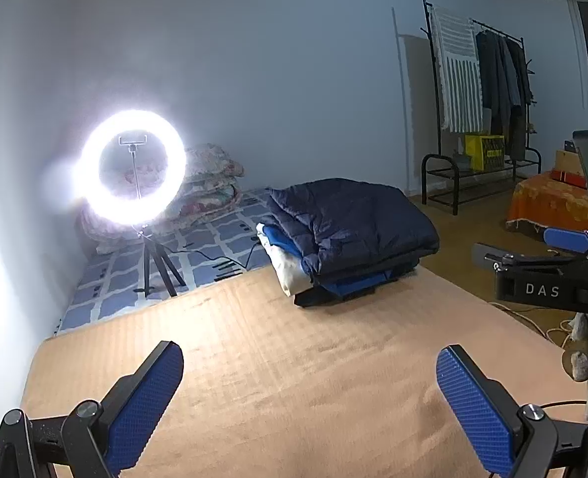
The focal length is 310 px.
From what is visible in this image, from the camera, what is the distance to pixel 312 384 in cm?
45.3

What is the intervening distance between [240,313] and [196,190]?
0.837 metres

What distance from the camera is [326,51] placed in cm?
181.1

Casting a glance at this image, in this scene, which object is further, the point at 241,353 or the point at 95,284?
the point at 95,284

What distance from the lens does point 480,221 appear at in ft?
6.087

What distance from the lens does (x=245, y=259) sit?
917mm

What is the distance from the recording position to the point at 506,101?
6.161ft

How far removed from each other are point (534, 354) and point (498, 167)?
2374 mm

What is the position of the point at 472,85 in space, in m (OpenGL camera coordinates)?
(1.383, 1.242, -1.877)

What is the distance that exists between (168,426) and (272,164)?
1.730 meters

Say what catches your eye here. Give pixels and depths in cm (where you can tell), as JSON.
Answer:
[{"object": "blue patterned mat", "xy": [187, 262], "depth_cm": 94.4}, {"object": "tan blanket", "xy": [296, 392], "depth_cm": 44.2}, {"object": "dark navy padded jacket", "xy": [346, 223]}, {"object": "tripod", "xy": [132, 168], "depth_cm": 74.6}]

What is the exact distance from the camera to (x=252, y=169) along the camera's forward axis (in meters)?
1.886

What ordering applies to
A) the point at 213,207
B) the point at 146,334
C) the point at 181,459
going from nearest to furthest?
the point at 181,459 → the point at 146,334 → the point at 213,207

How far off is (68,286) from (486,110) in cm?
300.7

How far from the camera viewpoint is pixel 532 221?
55.84 inches

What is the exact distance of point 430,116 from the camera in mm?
2316

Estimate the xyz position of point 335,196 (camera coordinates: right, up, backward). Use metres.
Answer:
(0.102, 0.106, -0.750)

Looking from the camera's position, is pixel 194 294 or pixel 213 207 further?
pixel 213 207
